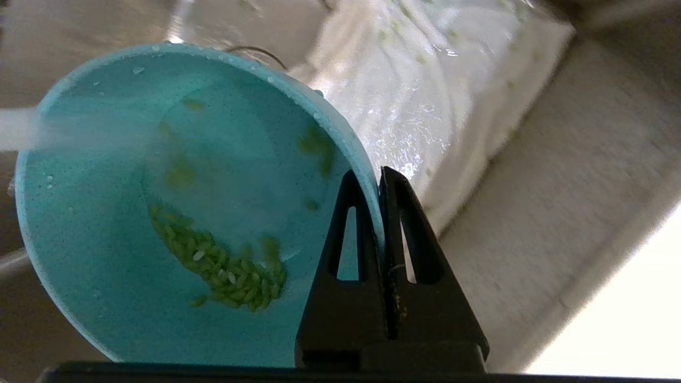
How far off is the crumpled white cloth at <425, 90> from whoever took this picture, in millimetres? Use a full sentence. The camera sees the crumpled white cloth at <425, 90> at a depth of 372 millimetres.
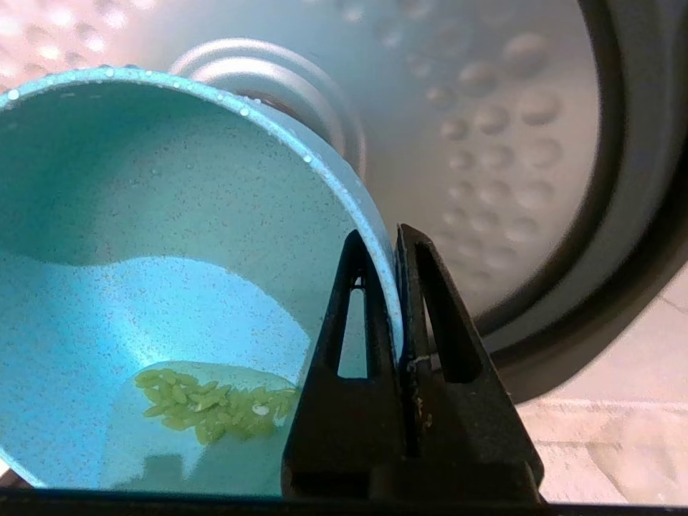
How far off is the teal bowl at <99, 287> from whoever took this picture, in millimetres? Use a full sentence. The camera sees the teal bowl at <99, 287> at a depth of 144 millimetres.
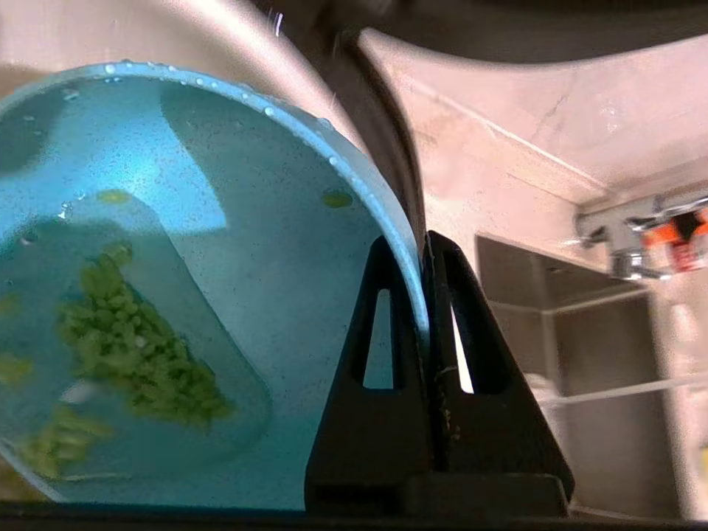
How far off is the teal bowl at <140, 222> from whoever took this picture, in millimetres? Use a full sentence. The camera sees the teal bowl at <140, 222> at a depth of 156 millimetres.
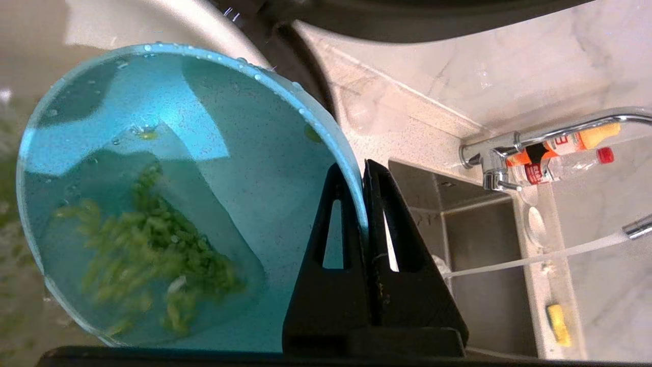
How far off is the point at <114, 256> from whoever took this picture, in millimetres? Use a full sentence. The camera sees the point at <114, 256> at a depth of 140 millimetres.
